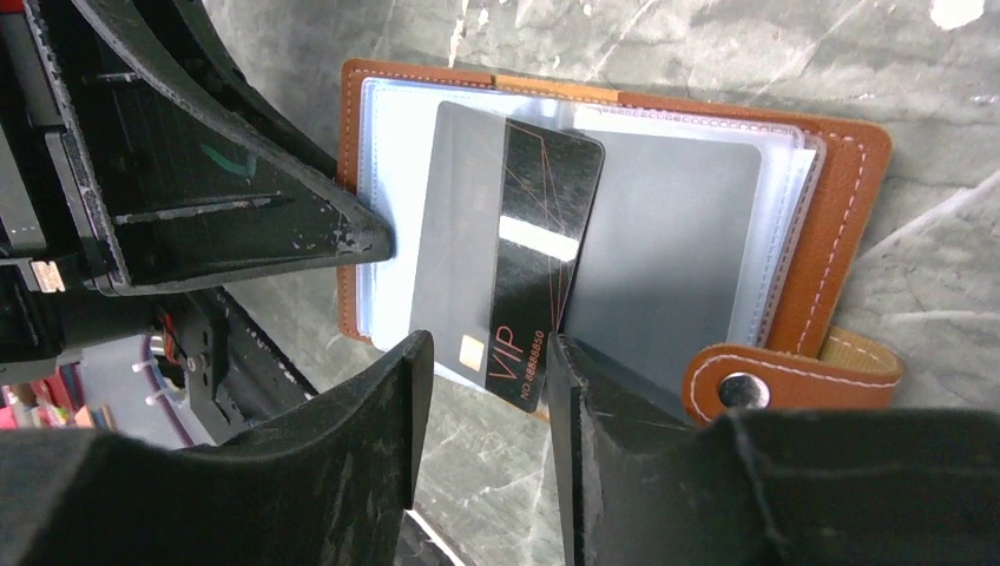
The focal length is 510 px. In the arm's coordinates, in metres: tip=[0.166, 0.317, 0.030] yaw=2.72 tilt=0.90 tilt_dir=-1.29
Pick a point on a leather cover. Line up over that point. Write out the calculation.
Leather cover: pixel (824, 368)
Spot straight below the gripper: (511, 335)
Error right in the image ≈ 0.083 m
Error up in the image ≈ 0.014 m, ignoring height (the point only appears below the landing spot because of the viewpoint)
Image right, in the arm's axes = (cos(yaw), sin(yaw)) = (cos(2.72), sin(2.72)) = (-0.912, 0.409)
Image up, in the arm's axes = (-sin(yaw), cos(yaw)) = (-0.409, -0.912)
Move = error right × image right + error up × image up = 0.083 × (-0.912, 0.409) + 0.014 × (-0.409, -0.912) = (-0.081, 0.021) m
New position = tip + move = (0.166, 0.317) + (-0.081, 0.021) = (0.085, 0.338) m
Distance to move = √((-0.081)² + 0.021²) = 0.084 m
Lined up before moving (within 0.02 m)? 0.084 ≥ 0.02, so no
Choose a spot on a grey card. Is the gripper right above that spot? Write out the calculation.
Grey card: pixel (664, 241)
Spot straight below the gripper: (511, 335)
Error right in the image ≈ 0.046 m
Error up in the image ≈ 0.034 m
Image right, in the arm's axes = (cos(yaw), sin(yaw)) = (cos(2.72), sin(2.72)) = (-0.912, 0.409)
Image up, in the arm's axes = (-sin(yaw), cos(yaw)) = (-0.409, -0.912)
Move = error right × image right + error up × image up = 0.046 × (-0.912, 0.409) + 0.034 × (-0.409, -0.912) = (-0.056, -0.012) m
New position = tip + move = (0.166, 0.317) + (-0.056, -0.012) = (0.110, 0.305) m
Distance to move = √((-0.056)² + (-0.012)²) = 0.057 m
Lined up (within 0.02 m)? 0.057 ≥ 0.02, so no
